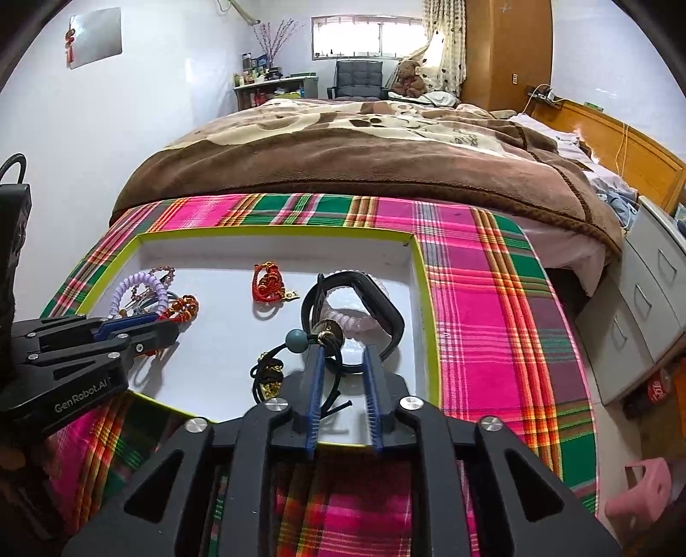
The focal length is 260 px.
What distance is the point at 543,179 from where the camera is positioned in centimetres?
53.5

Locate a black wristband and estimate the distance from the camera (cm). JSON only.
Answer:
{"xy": [369, 300], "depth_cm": 15.9}

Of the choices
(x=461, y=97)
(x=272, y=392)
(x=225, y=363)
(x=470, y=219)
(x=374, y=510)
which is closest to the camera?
(x=374, y=510)

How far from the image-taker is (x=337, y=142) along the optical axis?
0.66 metres

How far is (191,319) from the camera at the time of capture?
18.0 cm

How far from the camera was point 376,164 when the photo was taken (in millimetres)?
570

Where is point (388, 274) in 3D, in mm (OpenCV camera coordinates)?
(37, -10, 205)

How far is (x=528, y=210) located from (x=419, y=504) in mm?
667

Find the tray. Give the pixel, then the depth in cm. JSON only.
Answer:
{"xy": [425, 300], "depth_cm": 15.5}

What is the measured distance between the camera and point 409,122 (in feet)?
2.71

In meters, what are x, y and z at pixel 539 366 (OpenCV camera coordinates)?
(0.142, 0.056, 0.143)

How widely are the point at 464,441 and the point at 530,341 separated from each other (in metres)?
0.14

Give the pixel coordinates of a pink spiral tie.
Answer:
[356, 319]

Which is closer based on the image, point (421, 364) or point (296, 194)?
point (421, 364)

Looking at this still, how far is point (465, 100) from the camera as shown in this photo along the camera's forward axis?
181.6cm

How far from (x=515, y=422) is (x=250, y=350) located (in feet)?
0.58

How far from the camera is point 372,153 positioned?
60.6cm

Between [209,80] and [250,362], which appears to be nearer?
[250,362]

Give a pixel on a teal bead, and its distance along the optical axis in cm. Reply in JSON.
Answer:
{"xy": [296, 341], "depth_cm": 14.0}

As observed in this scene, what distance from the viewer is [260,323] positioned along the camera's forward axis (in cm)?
17.8

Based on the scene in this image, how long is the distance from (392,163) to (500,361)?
0.54 m
